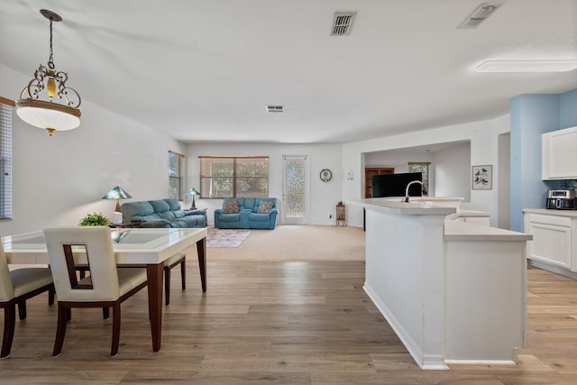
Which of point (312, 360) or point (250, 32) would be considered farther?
point (250, 32)

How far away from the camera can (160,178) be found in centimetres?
654

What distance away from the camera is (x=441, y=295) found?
1609 mm

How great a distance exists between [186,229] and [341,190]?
6058mm

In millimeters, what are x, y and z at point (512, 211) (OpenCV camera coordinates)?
(3504, 296, 3957)

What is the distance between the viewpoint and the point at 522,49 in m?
2.58

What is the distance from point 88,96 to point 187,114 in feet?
4.91

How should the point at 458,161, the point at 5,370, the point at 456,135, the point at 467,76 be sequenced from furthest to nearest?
the point at 458,161 → the point at 456,135 → the point at 467,76 → the point at 5,370

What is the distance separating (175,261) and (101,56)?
90.8 inches

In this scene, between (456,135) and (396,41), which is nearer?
(396,41)

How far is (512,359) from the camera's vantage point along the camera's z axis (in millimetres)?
1660

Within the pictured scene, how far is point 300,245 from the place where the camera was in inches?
201

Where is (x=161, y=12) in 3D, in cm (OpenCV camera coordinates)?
(-101, -143, 201)

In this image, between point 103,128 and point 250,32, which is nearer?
point 250,32

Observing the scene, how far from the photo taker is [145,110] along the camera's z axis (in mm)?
4586

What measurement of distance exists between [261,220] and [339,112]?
148 inches

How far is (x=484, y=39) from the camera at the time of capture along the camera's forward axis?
2371 millimetres

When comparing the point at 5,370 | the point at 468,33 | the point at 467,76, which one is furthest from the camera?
the point at 467,76

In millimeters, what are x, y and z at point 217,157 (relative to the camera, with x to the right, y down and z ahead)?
(-2260, -1123, 8078)

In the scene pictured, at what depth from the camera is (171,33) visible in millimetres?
2297

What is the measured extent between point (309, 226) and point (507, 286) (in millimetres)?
6127

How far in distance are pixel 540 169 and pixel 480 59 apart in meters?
2.27

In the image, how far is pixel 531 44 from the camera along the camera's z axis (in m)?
2.50
